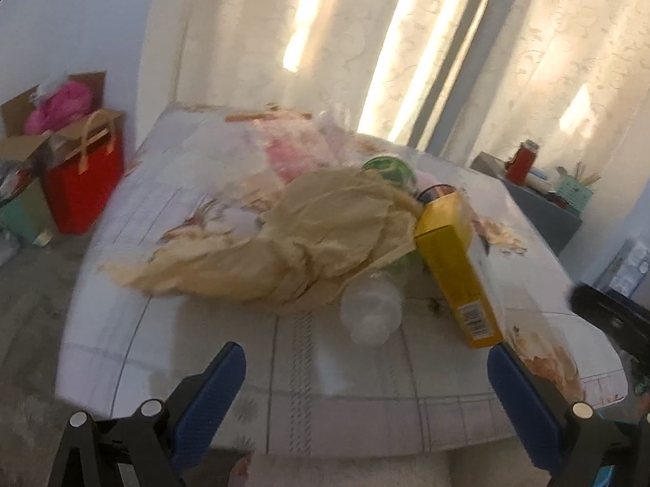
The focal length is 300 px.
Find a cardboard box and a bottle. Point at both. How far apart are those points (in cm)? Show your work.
Cardboard box: pixel (450, 247), depth: about 19.3 cm
Bottle: pixel (372, 298), depth: about 18.9 cm
Offset in the image plane: about 6.2 cm
Depth offset = 19.3 - 18.9 = 0.4 cm
Distance = sqrt(offset in the image plane^2 + depth offset^2) = sqrt(6.2^2 + 0.4^2) = 6.2 cm
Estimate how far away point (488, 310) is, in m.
0.209
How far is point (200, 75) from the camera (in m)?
0.913
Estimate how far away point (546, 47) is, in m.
0.817
